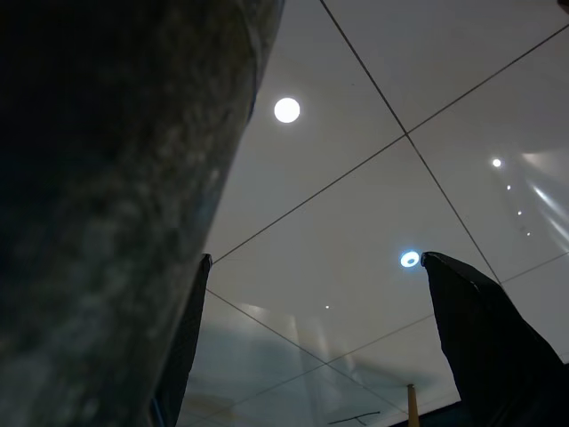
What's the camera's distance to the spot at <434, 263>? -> ~103 mm
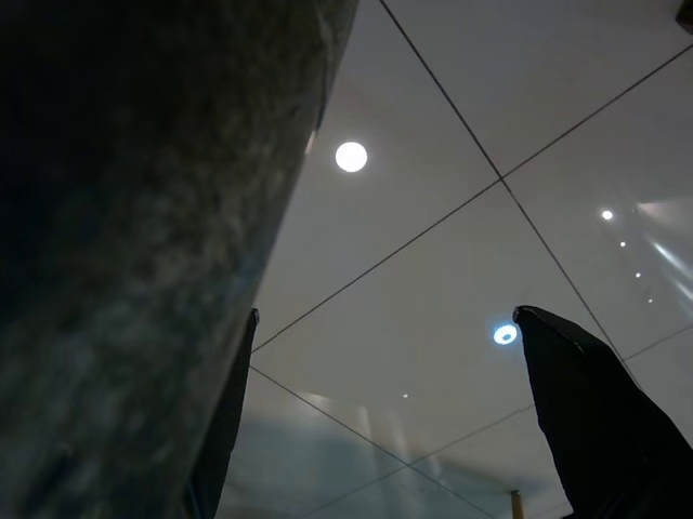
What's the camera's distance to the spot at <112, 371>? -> ~69 mm
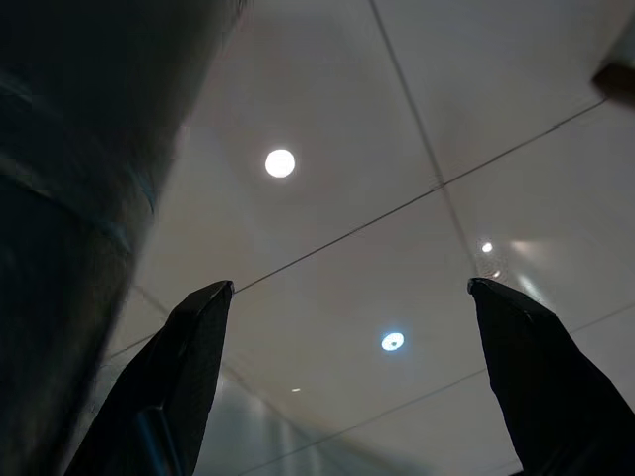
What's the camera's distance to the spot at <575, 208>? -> ~833 mm
